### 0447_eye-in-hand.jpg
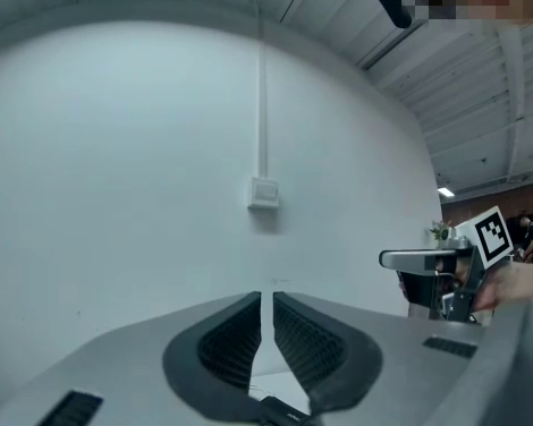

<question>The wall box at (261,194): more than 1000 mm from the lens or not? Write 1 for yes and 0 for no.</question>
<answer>0</answer>
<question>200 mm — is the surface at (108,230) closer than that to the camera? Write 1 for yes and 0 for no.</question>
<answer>0</answer>
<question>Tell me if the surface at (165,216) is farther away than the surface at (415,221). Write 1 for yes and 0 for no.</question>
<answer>0</answer>
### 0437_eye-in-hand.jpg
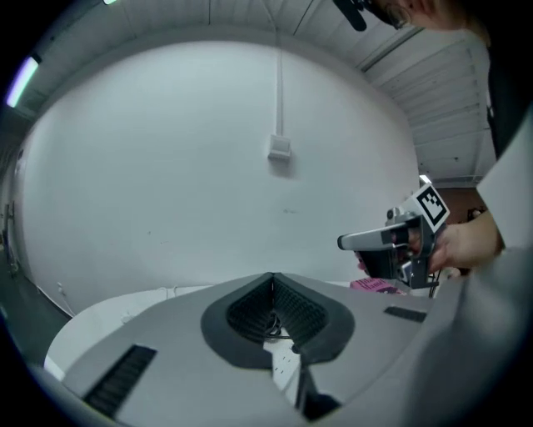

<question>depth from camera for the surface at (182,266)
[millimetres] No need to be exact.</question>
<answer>about 429 mm</answer>
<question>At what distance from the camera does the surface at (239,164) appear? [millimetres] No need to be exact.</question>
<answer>about 471 mm</answer>
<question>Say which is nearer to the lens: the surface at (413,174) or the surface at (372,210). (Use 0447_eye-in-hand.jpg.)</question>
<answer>the surface at (372,210)</answer>
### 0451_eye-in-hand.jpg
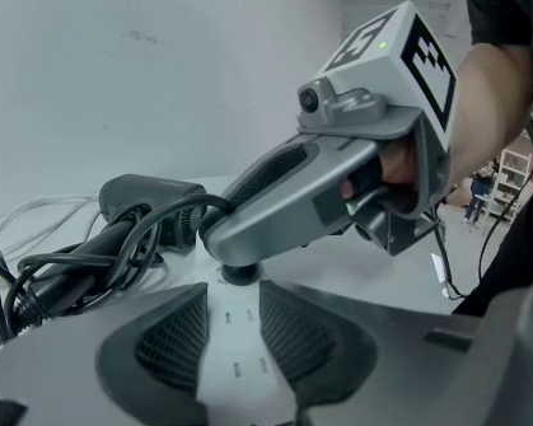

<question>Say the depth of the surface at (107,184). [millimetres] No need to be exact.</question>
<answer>about 170 mm</answer>
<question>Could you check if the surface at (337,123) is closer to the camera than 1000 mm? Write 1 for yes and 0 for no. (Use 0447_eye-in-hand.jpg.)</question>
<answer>1</answer>
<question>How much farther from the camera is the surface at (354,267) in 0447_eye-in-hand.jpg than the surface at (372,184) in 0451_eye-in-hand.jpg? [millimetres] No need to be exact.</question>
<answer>554 mm</answer>
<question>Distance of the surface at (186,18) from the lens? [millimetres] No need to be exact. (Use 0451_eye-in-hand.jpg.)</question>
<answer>about 290 mm</answer>
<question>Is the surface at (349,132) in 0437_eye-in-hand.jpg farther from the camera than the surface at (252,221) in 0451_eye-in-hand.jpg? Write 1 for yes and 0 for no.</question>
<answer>1</answer>
